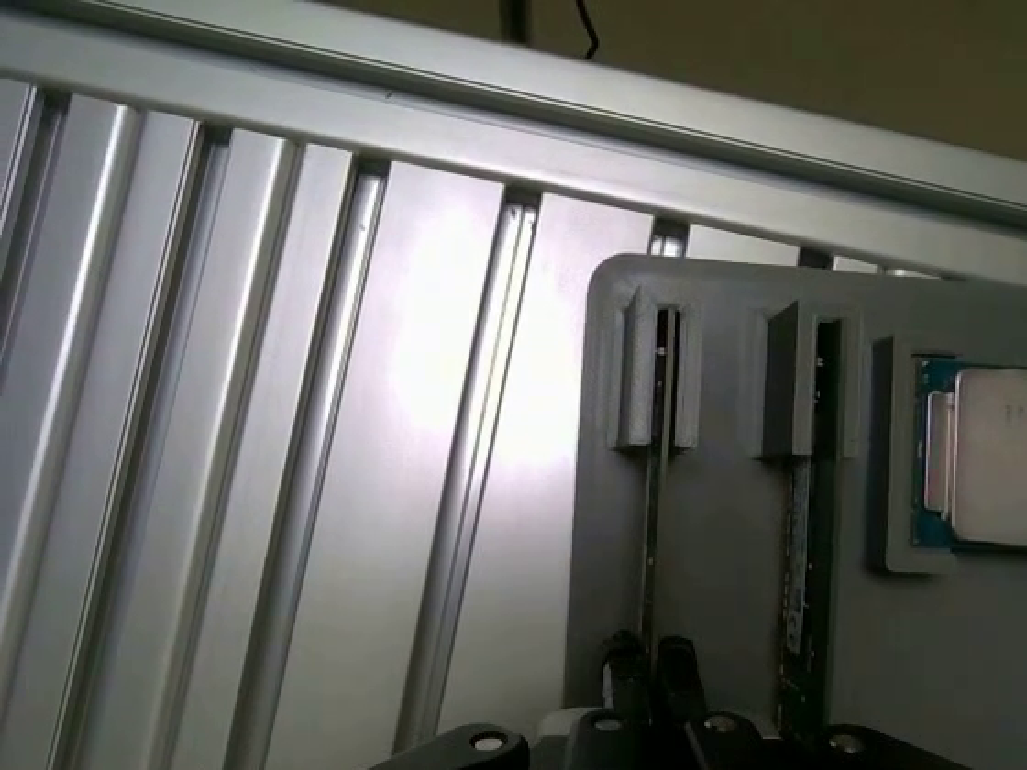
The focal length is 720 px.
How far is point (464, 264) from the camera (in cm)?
18.4
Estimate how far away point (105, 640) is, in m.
0.175
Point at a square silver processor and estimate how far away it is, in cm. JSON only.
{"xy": [1024, 440], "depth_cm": 16.9}
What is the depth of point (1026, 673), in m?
0.180
